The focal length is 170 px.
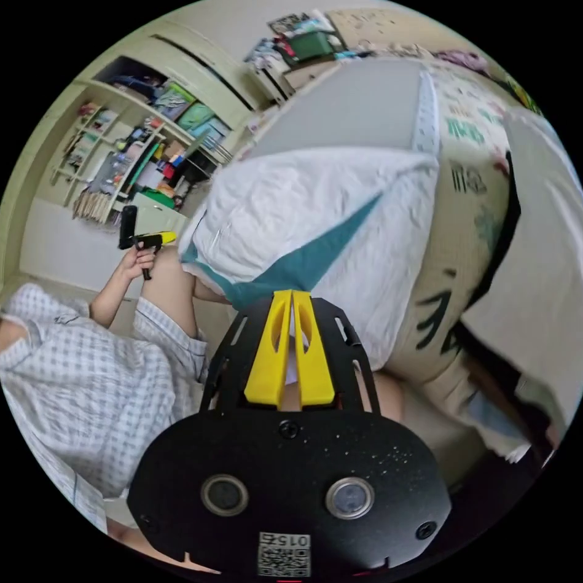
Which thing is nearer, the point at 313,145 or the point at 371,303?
the point at 371,303

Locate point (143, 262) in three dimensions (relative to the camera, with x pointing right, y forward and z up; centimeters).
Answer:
(-43.4, 39.2, 9.1)

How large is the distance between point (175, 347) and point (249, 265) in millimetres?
339

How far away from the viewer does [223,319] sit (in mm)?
1139

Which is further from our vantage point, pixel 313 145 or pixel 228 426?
pixel 313 145

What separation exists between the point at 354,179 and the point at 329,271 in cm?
17.7

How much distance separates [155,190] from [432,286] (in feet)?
8.917

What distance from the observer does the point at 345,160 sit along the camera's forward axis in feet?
0.908

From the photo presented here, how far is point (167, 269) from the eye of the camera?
1.523 feet

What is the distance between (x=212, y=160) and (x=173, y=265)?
2134 mm

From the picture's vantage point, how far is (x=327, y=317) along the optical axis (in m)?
0.094

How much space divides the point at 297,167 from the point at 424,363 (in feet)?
1.433

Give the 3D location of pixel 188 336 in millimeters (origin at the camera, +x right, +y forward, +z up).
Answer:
(-313, 456, -135)

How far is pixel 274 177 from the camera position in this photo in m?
0.357

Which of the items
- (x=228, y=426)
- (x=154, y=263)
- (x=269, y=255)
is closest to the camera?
(x=228, y=426)

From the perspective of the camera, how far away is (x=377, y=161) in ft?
0.796

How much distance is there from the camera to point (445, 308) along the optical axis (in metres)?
0.172

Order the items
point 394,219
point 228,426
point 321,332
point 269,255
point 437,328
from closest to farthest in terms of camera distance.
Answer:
1. point 228,426
2. point 321,332
3. point 437,328
4. point 394,219
5. point 269,255

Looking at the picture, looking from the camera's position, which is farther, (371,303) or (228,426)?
(371,303)

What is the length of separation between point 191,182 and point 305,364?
10.018ft

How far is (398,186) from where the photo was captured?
0.219 meters

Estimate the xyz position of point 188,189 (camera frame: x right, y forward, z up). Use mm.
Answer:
(-1608, 2171, 1618)

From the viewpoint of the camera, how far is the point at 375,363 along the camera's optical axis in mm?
226
